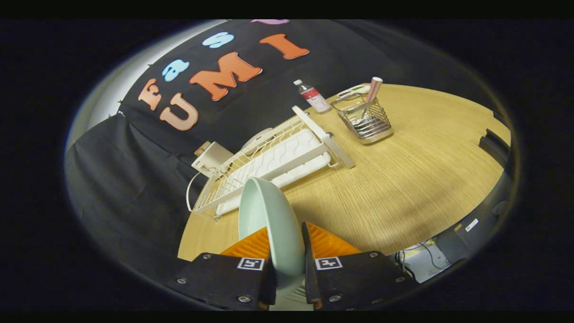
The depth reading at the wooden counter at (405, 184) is one hundred seventy-two millimetres.
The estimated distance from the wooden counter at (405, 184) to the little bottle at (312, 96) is four hundred fifty-three millimetres.
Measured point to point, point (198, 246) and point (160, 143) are nine hundred forty millimetres apart.
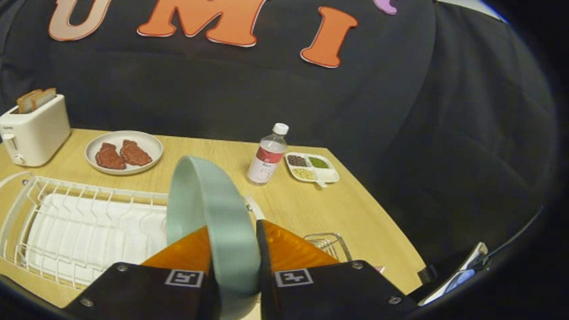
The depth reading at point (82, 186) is two hundred forty-two millimetres.
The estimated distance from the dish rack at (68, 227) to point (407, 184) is one thousand one hundred sixty millimetres.
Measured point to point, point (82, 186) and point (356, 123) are eight hundred seventy-eight millimetres apart.
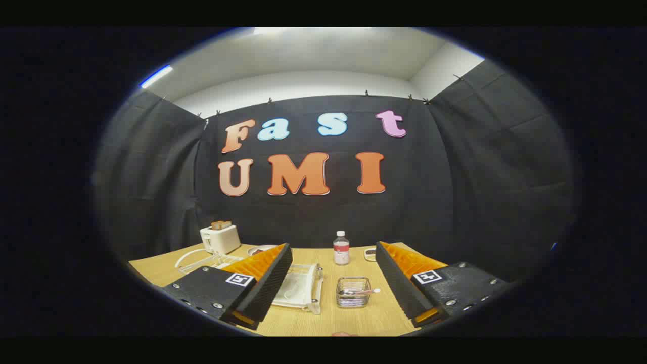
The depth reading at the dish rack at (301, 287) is four hundred five millimetres.
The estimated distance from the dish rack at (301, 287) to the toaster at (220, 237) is four hundred forty-five millimetres.
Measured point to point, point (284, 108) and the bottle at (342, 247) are one thousand ten millimetres apart.
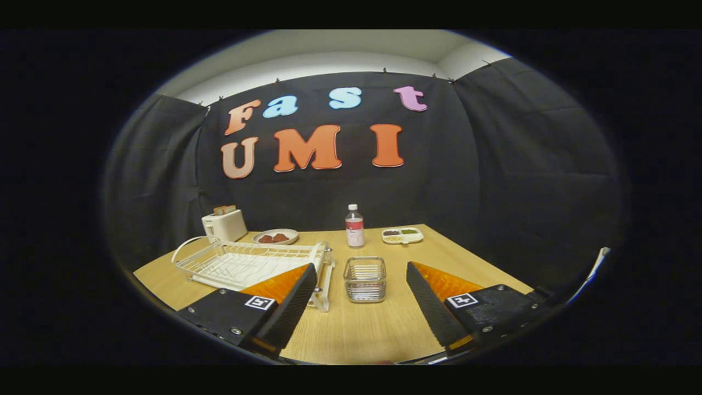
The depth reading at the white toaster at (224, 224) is five hundred eighty-two millimetres.
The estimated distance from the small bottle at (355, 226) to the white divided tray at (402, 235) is two hundred six millimetres.
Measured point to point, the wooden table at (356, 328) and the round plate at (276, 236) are five hundred seventy-four millimetres apart.
